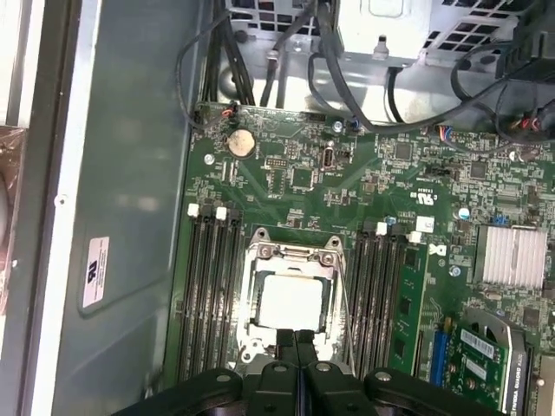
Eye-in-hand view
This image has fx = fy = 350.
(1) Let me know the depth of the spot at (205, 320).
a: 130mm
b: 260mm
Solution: b
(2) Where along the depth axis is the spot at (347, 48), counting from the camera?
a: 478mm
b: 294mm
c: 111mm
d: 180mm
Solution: d
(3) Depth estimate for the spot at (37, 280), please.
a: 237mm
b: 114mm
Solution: b
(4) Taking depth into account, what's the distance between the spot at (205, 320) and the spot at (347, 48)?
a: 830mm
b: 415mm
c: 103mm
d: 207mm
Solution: d
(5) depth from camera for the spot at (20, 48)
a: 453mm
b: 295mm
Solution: b
